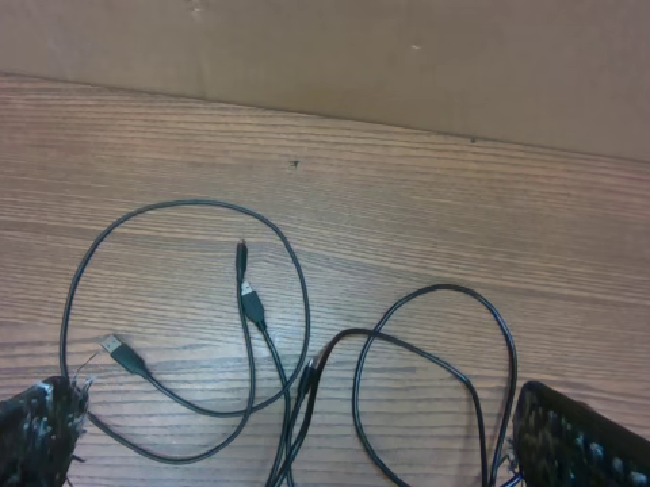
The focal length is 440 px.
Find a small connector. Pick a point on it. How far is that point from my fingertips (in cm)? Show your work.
Where the fingertips would meet: pixel (302, 402), depth: about 9.5 cm
Small connector: pixel (125, 356), depth: about 37.8 cm
Ahead = object depth - fingertip depth = 37.8 - 9.5 = 28.3 cm
Right of the fingertips: about -15.4 cm
Down from the fingertips: about 6.5 cm
Total distance = sqrt(ahead^2 + right^2 + down^2) = sqrt(28.3^2 + (-15.4)^2 + 6.5^2) = 32.9 cm
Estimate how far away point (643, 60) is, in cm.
37.0
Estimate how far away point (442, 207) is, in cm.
45.7
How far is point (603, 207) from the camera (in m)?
0.472
